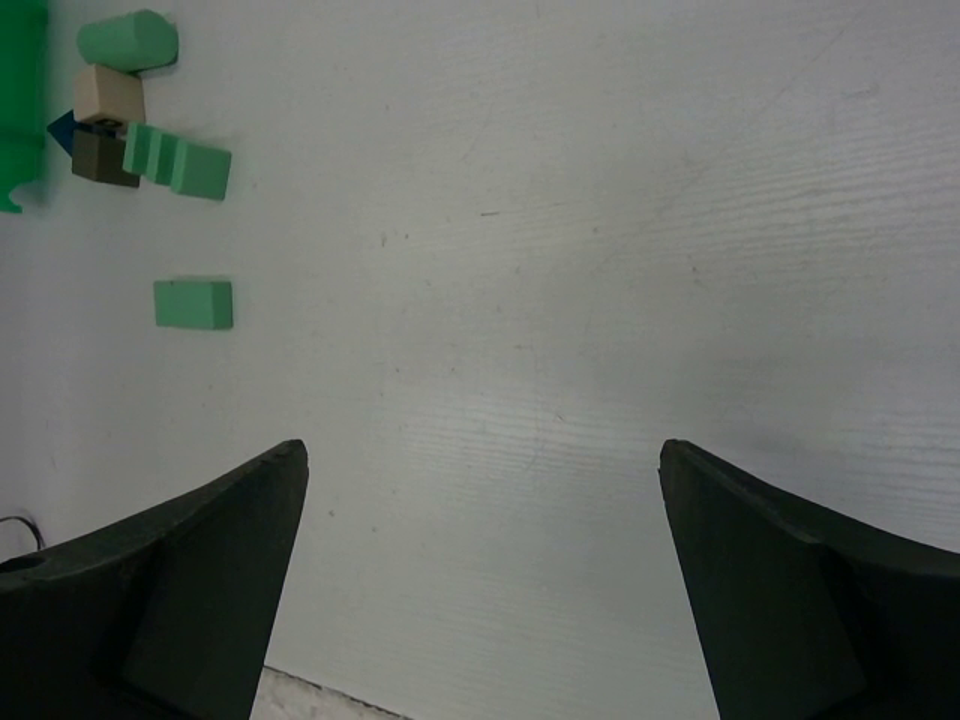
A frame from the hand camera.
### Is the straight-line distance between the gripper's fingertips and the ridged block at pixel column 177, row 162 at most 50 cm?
Yep

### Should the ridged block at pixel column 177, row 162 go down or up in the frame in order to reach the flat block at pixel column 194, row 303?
Down

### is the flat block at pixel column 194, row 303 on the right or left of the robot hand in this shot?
Left

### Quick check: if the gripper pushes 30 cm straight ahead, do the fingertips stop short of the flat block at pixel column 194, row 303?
Nope

